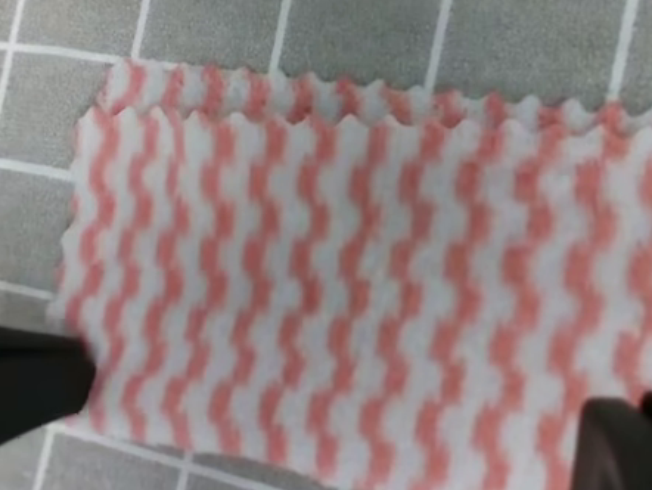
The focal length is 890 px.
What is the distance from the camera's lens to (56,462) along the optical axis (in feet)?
0.895

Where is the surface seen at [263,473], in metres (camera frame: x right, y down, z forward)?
(-0.018, 0.065, 0.252)

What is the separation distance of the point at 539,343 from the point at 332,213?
0.067m

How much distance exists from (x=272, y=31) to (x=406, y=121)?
5.1 cm

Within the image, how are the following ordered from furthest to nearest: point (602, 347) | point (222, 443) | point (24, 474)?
point (24, 474) → point (222, 443) → point (602, 347)

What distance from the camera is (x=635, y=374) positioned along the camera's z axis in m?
0.227

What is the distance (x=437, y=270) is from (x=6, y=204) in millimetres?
144

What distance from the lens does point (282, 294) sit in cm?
25.7

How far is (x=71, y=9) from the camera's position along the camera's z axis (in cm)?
29.3

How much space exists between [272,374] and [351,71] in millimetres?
90

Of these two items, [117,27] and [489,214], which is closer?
[489,214]

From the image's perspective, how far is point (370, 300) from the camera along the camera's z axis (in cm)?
24.9

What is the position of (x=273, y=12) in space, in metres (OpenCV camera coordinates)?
(-0.016, -0.069, 0.271)

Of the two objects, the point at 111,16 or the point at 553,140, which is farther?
the point at 111,16

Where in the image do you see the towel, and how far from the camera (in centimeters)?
[418, 294], 24.5 centimeters

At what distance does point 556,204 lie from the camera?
9.36 inches

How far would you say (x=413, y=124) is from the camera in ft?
0.828

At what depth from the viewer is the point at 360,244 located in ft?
0.826
